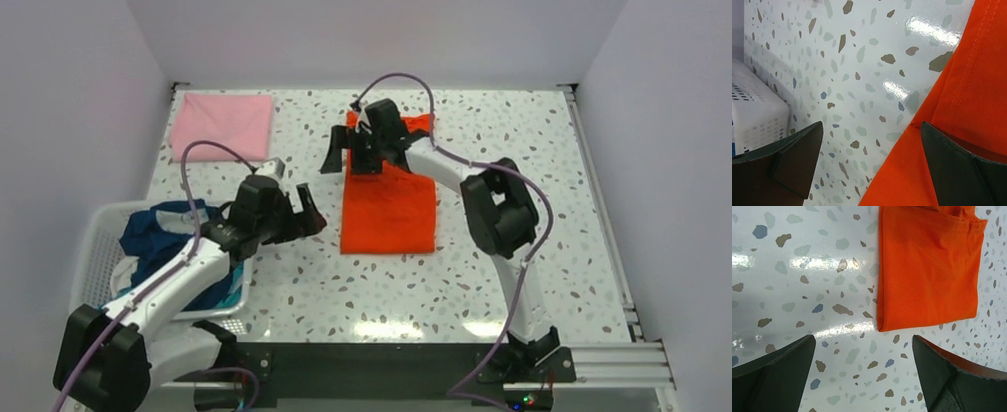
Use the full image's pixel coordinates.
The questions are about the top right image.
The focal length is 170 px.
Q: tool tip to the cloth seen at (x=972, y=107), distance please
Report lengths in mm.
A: 87 mm.
